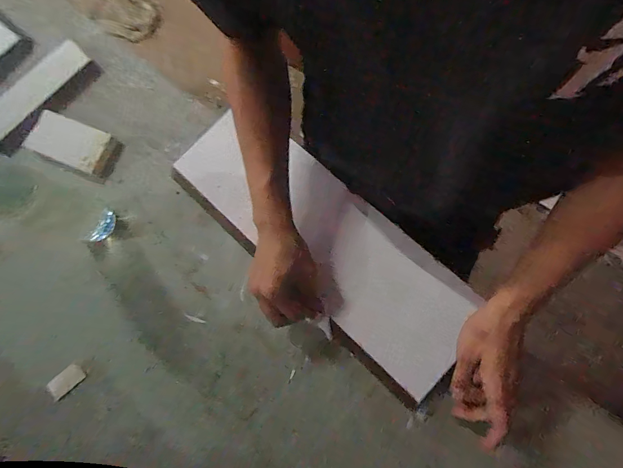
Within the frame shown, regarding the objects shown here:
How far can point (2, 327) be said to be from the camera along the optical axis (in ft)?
1.600

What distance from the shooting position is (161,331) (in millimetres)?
472

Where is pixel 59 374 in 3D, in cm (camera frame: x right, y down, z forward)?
(-34.2, 19.1, 46.6)

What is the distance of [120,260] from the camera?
0.501 meters

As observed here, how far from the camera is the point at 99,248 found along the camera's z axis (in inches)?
19.77

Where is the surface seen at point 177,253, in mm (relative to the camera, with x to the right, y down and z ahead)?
(-197, 29, 504)

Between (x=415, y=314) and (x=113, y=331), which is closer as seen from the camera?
(x=415, y=314)

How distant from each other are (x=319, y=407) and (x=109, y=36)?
0.701 metres

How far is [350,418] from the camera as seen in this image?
450 millimetres

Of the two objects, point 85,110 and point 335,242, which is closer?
point 335,242

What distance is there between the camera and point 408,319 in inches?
16.53

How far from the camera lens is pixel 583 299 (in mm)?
315

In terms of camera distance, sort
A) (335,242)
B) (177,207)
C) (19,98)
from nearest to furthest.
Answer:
(335,242) → (177,207) → (19,98)

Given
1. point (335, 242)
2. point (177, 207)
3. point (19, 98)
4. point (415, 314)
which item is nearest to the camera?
point (415, 314)

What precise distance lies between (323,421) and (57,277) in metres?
0.421

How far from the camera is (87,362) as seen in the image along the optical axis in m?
0.474

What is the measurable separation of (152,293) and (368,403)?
33.1 cm

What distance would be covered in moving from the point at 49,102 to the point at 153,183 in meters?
0.229

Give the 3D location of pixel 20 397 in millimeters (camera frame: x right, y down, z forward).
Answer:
(-383, 216, 452)

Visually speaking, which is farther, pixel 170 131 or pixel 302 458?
pixel 170 131

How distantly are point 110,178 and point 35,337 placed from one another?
0.248 m

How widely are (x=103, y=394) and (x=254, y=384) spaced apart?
20.1 cm

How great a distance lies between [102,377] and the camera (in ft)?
1.524
